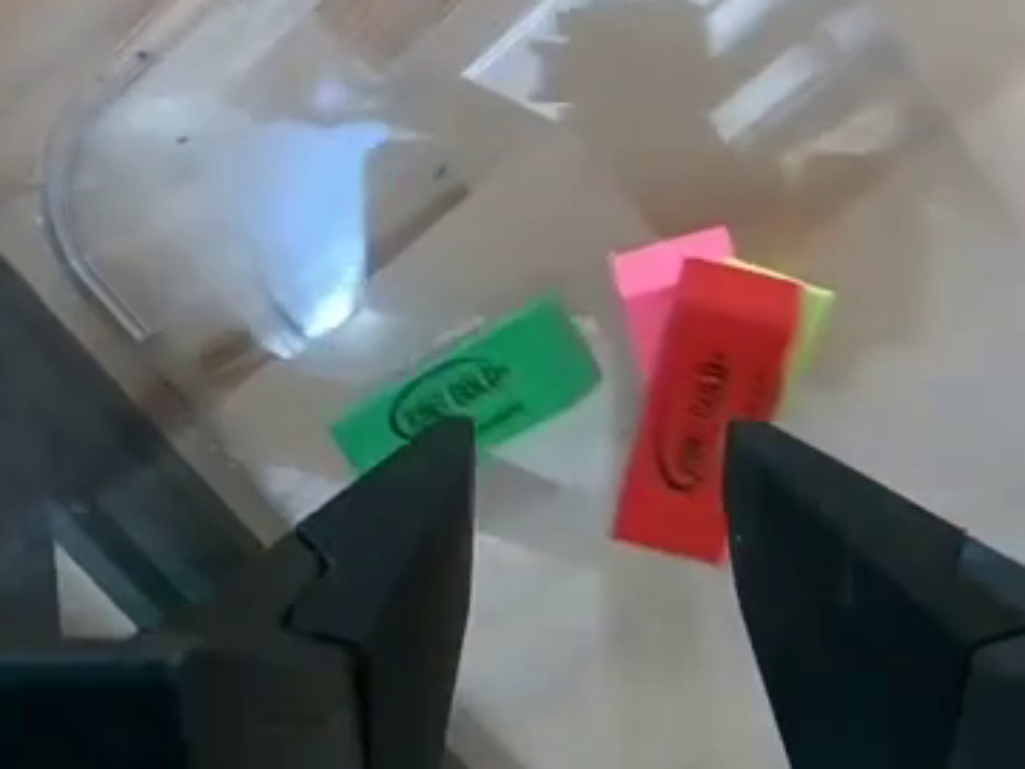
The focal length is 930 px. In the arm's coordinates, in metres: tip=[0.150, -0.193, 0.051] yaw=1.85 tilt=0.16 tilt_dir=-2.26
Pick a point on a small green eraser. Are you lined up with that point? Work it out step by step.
Small green eraser: pixel (519, 368)
Spot straight below the gripper: (617, 325)
Gap right in the image ≈ -0.019 m
Gap up in the image ≈ -0.007 m
Image right, in the arm's axes = (cos(yaw), sin(yaw)) = (cos(1.85), sin(1.85)) = (-0.276, 0.961)
Image up, in the arm's axes = (-sin(yaw), cos(yaw)) = (-0.961, -0.276)
Move = gap right × image right + gap up × image up = -0.019 × (-0.276, 0.961) + (-0.007) × (-0.961, -0.276) = (0.012, -0.016) m
New position = tip + move = (0.150, -0.193) + (0.012, -0.016) = (0.162, -0.209) m
Length of the move = √(0.012² + (-0.016)²) = 0.02000 m
Lined up (within 0.02 m)? 0.02000 ≥ 0.02, so no
